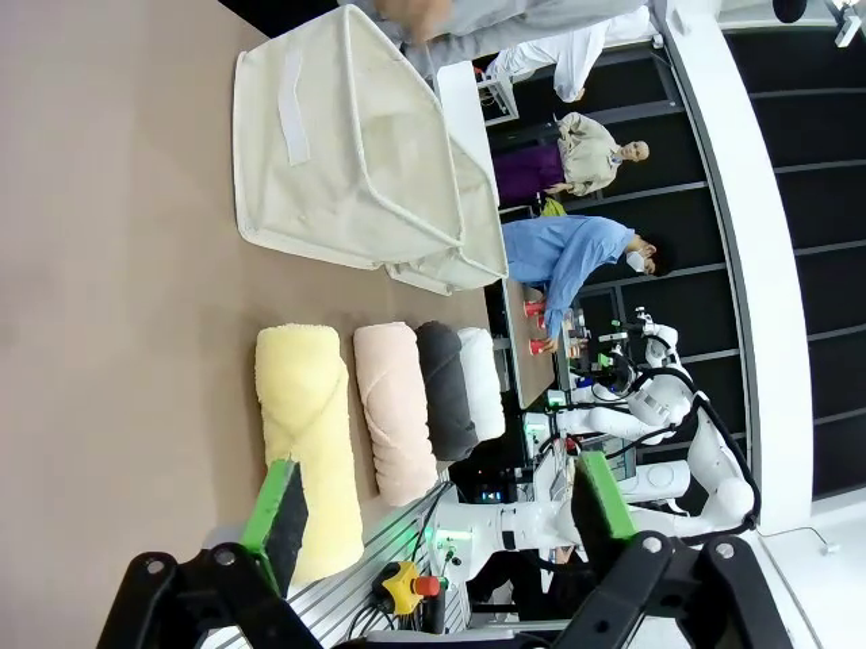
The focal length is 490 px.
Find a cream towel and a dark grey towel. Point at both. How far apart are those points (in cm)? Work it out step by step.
Cream towel: at (386, 352), depth ≈ 56.0 cm
Dark grey towel: at (452, 429), depth ≈ 71.1 cm
Gap across the image ≈ 14.5 cm
Depth gap = 71.1 − 56.0 = 15.1 cm
Straight-line distance = √(gap across the image² + depth gap²) = √(14.5² + 15.1²) = 20.9 cm
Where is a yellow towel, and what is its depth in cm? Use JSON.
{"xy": [302, 377], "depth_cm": 38.7}
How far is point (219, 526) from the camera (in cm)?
34.0
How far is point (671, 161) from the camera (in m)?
4.004
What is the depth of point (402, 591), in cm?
77.4
